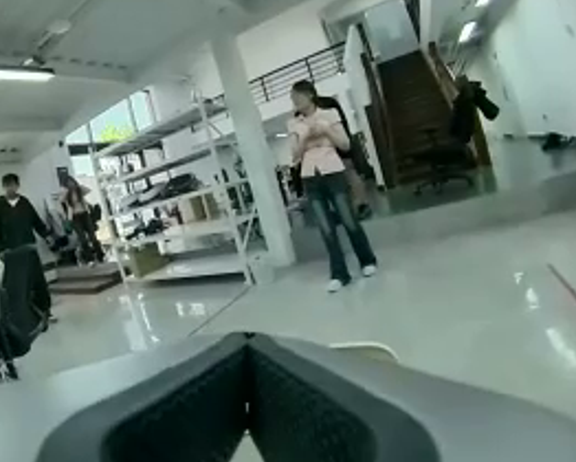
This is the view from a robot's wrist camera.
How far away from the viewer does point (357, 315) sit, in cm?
203.6 cm
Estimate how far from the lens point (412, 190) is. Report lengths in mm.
4047 mm
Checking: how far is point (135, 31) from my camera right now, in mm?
2848 mm
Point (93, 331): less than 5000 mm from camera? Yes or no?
yes
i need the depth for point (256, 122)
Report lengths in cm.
329.7 cm
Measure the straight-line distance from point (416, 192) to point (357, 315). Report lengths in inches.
89.4 in
